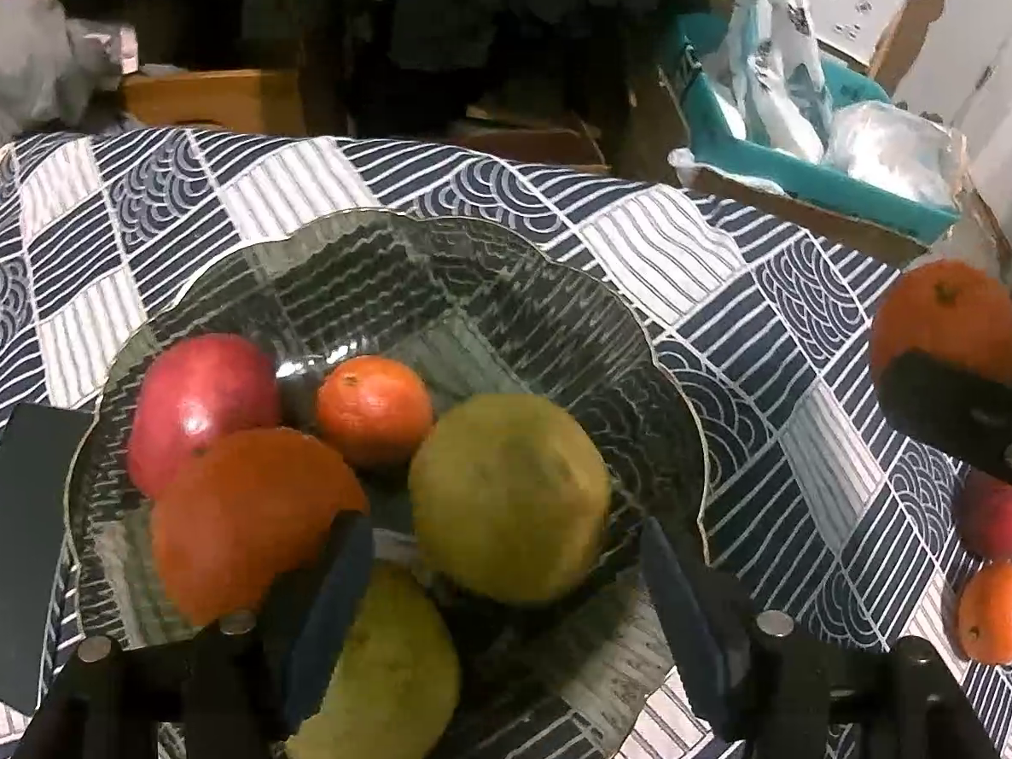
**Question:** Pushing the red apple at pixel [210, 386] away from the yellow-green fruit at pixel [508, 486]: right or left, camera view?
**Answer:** Left.

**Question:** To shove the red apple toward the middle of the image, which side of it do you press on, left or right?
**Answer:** Left.

